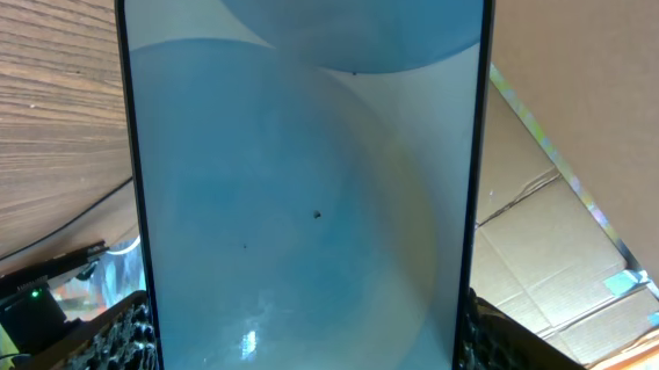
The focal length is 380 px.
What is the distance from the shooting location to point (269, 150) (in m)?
0.080

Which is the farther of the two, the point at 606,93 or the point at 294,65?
the point at 606,93

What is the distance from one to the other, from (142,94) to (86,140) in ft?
0.973

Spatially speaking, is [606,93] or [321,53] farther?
[606,93]

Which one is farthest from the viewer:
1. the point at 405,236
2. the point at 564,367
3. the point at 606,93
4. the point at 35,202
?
the point at 606,93

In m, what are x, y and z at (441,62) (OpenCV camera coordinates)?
(0.023, -0.025, 0.077)

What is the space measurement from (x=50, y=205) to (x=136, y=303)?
0.390 meters

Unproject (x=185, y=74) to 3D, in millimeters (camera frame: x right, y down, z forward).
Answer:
(-30, -23, 76)

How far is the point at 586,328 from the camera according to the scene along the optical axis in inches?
35.51

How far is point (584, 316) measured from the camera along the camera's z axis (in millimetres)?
900

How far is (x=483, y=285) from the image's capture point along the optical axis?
92.8 cm

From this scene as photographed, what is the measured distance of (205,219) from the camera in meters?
0.083

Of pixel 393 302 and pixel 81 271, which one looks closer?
pixel 393 302

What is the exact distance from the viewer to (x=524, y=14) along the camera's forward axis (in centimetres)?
54.5

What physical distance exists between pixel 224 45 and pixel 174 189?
0.032m

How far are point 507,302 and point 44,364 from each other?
3.341 feet

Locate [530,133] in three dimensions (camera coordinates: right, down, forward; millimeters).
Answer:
(455, -116, 867)

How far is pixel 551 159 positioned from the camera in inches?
34.07

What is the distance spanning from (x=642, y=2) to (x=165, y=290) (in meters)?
0.462

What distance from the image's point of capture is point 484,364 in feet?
0.265

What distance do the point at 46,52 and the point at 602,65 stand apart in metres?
0.567

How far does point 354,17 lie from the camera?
0.245ft

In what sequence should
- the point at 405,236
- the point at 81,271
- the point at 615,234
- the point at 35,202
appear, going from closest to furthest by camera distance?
the point at 405,236 → the point at 35,202 → the point at 81,271 → the point at 615,234
